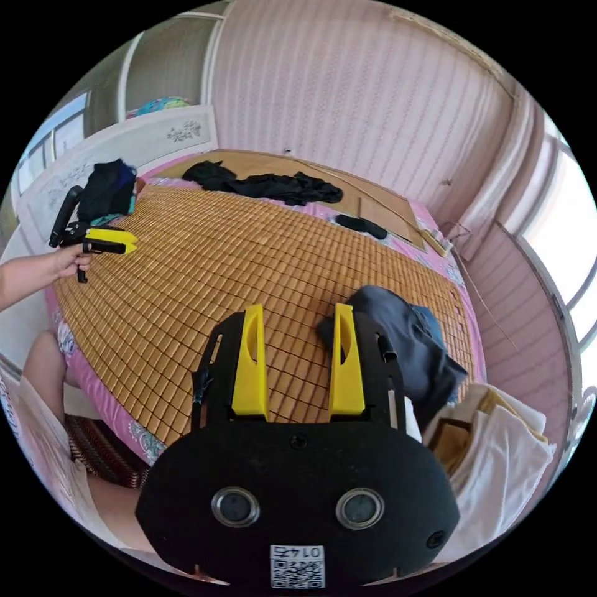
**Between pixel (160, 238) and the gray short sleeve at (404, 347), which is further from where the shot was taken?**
Pixel (160, 238).

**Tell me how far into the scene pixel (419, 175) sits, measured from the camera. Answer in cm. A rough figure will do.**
Approx. 100 centimetres.

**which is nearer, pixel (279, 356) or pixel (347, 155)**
Pixel (279, 356).

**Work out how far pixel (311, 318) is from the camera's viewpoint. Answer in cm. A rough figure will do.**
Approx. 38 centimetres.

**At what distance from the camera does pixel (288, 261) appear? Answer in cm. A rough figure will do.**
Approx. 47 centimetres.

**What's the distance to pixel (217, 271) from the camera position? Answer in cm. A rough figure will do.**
Approx. 41 centimetres.

